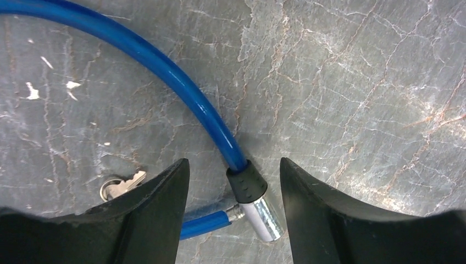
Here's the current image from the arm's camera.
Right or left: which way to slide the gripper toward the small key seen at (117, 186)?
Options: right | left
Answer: left
